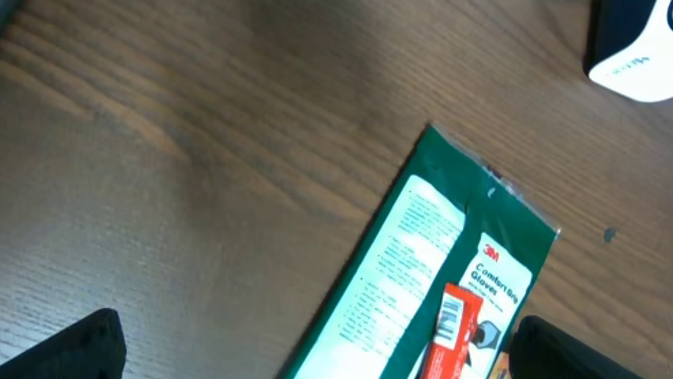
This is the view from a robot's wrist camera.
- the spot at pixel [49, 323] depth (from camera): 23.0 centimeters.
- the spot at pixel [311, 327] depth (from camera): 28.4 centimeters.
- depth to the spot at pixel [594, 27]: 40.7 centimeters.
